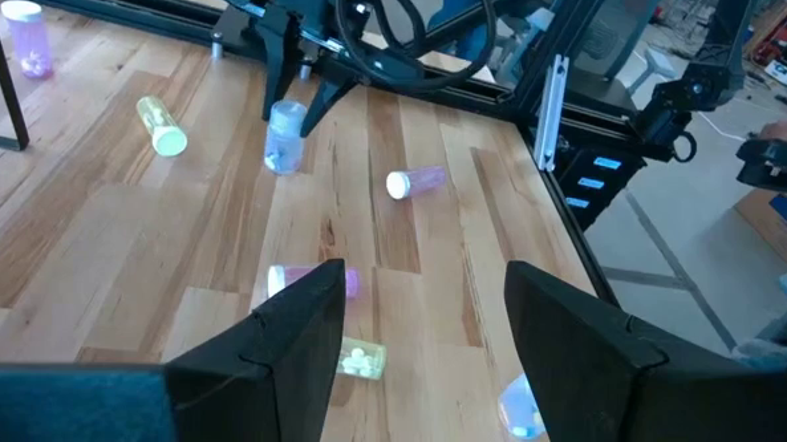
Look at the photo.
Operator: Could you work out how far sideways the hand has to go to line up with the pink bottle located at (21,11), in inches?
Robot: left 12.8 in
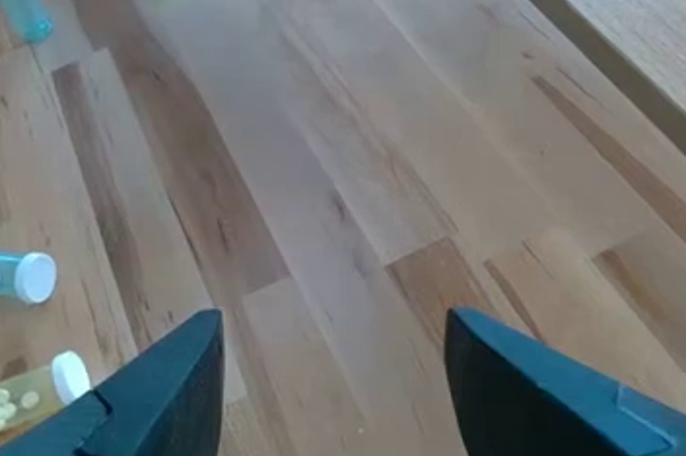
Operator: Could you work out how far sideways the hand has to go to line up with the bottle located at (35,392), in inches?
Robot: left 5.3 in
